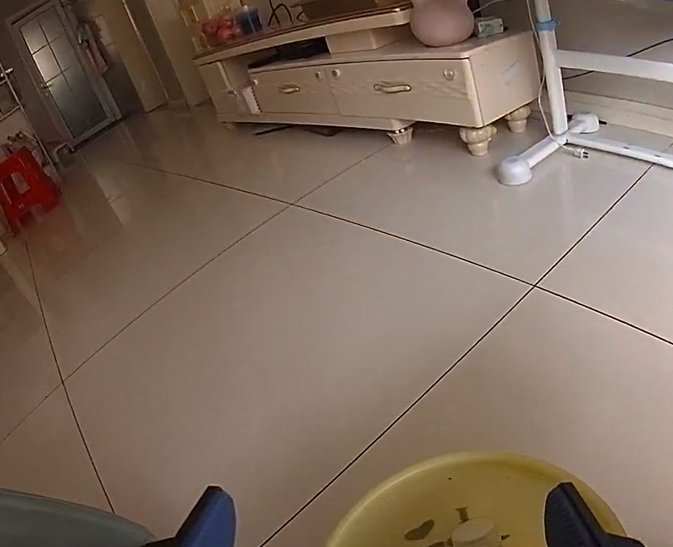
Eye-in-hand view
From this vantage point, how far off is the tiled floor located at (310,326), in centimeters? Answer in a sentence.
The distance between the lens and the tiled floor located at (310,326) is 94.4 cm.
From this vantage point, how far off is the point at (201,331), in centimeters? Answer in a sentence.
The distance between the lens and the point at (201,331) is 106.6 cm.
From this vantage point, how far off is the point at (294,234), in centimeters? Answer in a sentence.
The distance between the lens and the point at (294,234) is 127.8 cm.
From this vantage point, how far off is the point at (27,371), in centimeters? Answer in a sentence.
The distance between the lens and the point at (27,371) is 124.7 cm.
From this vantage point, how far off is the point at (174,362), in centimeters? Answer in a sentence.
The distance between the lens and the point at (174,362) is 100.6 cm.
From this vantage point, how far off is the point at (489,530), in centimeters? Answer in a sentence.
The distance between the lens and the point at (489,530) is 38.3 cm.
